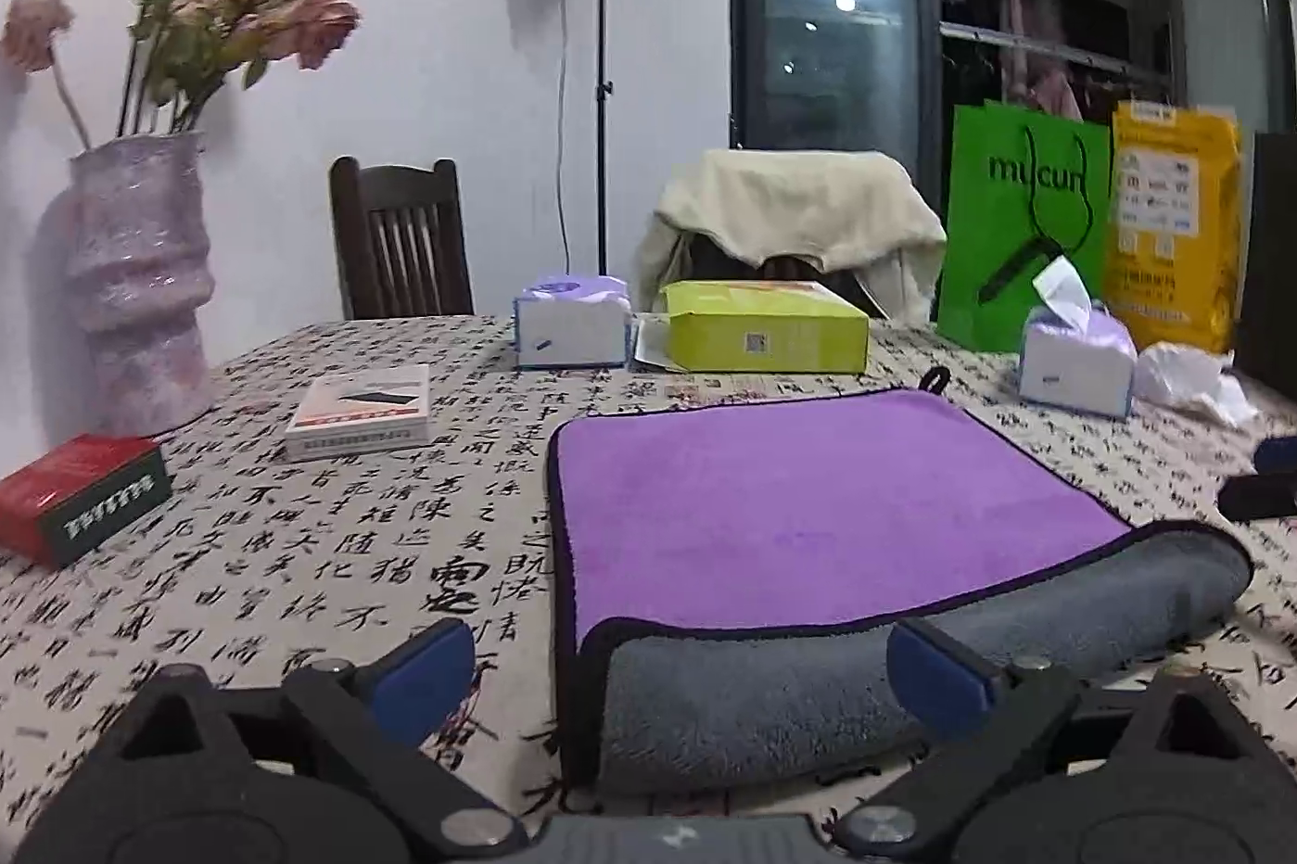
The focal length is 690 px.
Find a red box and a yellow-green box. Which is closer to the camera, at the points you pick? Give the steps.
Red box: at (91, 487), depth ~ 27.5 cm
Yellow-green box: at (724, 324), depth ~ 56.3 cm
Compare the depths: 27.5 < 56.3
Closer to the camera: red box
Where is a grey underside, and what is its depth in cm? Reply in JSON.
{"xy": [698, 713], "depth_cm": 17.3}
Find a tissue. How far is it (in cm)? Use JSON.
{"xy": [1183, 378], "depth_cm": 49.9}
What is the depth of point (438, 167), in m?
1.189
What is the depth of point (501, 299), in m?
1.551
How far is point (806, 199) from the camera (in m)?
1.437
